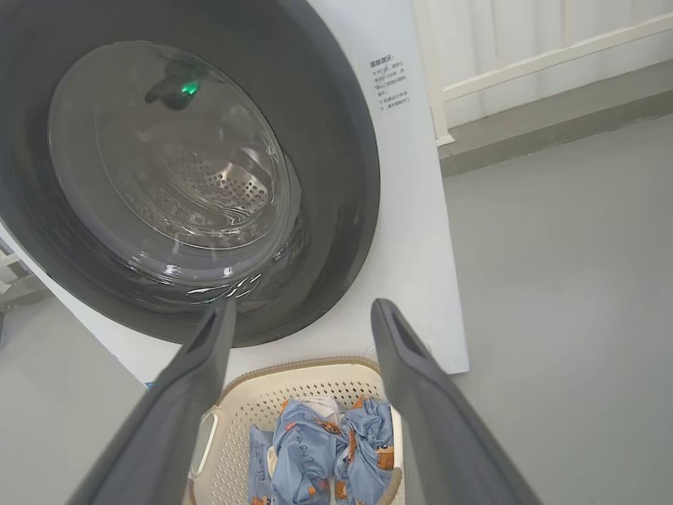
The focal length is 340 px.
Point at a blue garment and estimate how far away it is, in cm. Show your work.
Position in the image: (310, 440)
Edges: (276, 452), (336, 454)
Apparent size = √((336 − 276)² + (454 − 452)²) = 60 px
Actual size ≈ 8.6 cm
Distance = focal length × actual size / apparent size = 340 × 8.6 / 60 = 48.7 cm
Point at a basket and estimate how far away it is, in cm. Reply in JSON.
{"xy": [341, 377], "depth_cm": 55.0}
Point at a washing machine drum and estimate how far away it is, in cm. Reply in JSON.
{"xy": [163, 118], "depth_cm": 40.0}
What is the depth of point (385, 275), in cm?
46.2
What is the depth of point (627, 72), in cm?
110.6
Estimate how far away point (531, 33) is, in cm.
103.3
